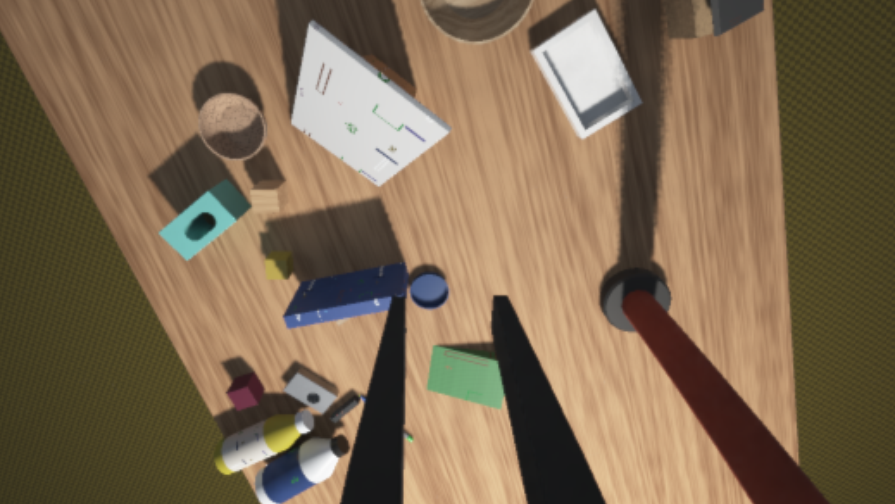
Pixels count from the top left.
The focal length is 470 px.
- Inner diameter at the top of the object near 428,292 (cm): 5.0
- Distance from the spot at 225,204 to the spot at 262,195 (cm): 4.6
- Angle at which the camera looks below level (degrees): 66
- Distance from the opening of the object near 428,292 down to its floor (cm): 0.8
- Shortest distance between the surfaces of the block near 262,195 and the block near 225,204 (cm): 1.7
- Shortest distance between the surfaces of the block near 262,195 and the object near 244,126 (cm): 3.5
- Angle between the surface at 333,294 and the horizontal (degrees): 90
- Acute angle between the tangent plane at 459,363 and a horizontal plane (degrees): 13
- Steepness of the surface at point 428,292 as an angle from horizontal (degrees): 0
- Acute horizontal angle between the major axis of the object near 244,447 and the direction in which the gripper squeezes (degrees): 28
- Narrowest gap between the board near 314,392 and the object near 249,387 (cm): 3.3
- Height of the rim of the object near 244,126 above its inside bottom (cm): 2.6
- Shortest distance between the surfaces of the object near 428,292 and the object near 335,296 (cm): 1.0
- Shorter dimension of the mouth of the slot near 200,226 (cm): 2.4
